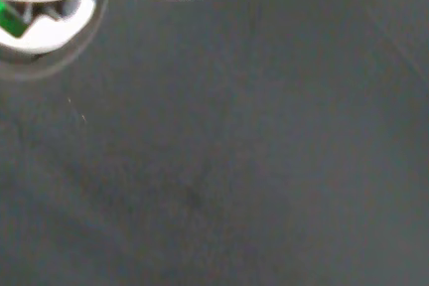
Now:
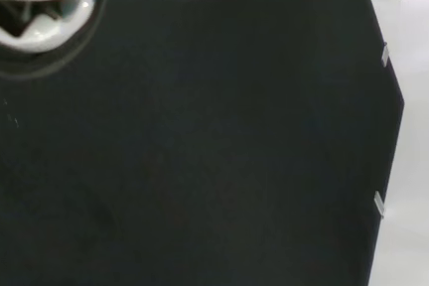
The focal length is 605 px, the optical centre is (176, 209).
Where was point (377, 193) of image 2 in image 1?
out of view
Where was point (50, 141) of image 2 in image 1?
[120, 132]
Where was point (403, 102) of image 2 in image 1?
out of view
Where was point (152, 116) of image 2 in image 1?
[223, 90]
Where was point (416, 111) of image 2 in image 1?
out of view
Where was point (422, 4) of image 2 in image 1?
out of view
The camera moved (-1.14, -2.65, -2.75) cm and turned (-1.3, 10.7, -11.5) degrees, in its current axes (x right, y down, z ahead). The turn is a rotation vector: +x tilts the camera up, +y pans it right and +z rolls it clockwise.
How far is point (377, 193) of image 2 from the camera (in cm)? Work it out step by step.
In image 1: out of view, so can't triangulate
Depth ≈ 93.4 cm
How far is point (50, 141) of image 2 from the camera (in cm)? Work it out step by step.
In image 1: (120, 132)
Lens distortion: small
With the camera's turn undone = (120, 132) rotated by (1.3, -10.7, 11.5) degrees = (22, 94)
Shift in y = 94 - 141 = -47 px
Pixels from centre = 94 - 209 = -115 px
Depth = (focal length × move down - pixels from centre × move ahead) / shift = (605 × (-2.65) - (-115) × (-2.75)) / (-47) = (-1603.25 - 316.25) / (-47) = -1919.5 / (-47) = 40.8 cm
